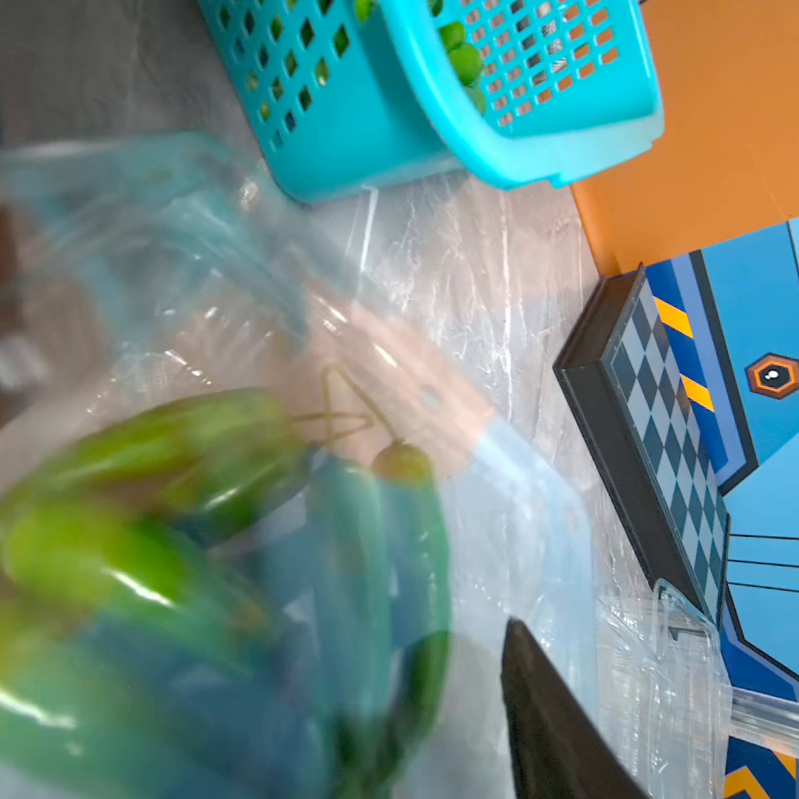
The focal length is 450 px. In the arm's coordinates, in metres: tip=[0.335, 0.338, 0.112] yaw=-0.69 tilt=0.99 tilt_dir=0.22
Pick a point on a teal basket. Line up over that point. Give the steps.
Teal basket: pixel (355, 101)
Going straight down, the gripper lands at: (229, 591)
Gap right in the picture ≈ -0.003 m
Gap up in the picture ≈ 0.149 m
Picture right, in the arm's axes = (cos(yaw), sin(yaw)) = (cos(-0.69), sin(-0.69)) = (0.771, -0.637)
Picture up, in the arm's axes = (-sin(yaw), cos(yaw)) = (0.637, 0.771)
Move = gap right · picture right + gap up · picture up = -0.003 · (0.771, -0.637) + 0.149 · (0.637, 0.771) = (0.093, 0.117) m
Target = tip + move = (0.335, 0.338) + (0.093, 0.117) = (0.428, 0.455) m
Length of the move = √(0.093² + 0.117²) = 0.149 m
Lined up before moving (within 0.02 m)? 0.149 ≥ 0.02, so no
